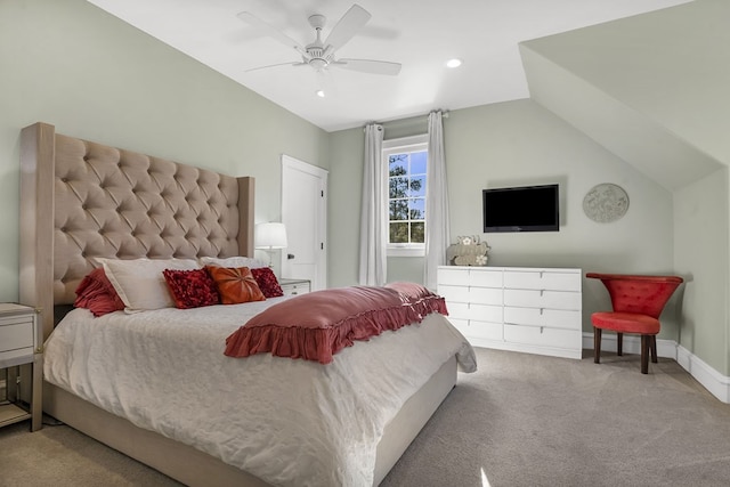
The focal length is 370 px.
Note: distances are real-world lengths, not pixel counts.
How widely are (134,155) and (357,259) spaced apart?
3.02 m

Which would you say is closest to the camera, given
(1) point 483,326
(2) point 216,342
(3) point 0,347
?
(2) point 216,342

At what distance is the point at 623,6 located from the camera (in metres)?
2.66

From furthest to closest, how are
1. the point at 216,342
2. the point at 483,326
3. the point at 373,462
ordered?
the point at 483,326 → the point at 216,342 → the point at 373,462

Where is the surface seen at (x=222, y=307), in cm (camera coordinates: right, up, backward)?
(-89, -40, -235)

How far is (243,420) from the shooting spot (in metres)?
1.39

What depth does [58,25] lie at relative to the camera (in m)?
2.48

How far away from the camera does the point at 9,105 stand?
2.27 metres

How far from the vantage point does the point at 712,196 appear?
285 centimetres

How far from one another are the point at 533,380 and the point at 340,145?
3.84m

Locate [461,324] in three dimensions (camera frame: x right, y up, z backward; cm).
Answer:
(107, -90, -416)

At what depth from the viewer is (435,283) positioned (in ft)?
15.0

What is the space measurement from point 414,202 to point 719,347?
10.6 ft

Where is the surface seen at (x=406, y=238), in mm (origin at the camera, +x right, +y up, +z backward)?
(557, 61, -4996)

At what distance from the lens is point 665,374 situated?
317cm

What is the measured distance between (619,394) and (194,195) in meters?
3.73

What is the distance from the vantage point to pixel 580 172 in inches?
160

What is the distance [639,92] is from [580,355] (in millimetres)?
2353

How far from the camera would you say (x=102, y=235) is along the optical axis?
2.60m

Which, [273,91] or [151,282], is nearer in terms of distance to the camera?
[151,282]

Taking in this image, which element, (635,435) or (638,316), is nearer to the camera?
(635,435)

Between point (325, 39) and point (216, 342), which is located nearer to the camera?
point (216, 342)

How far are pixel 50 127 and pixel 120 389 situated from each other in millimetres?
1637
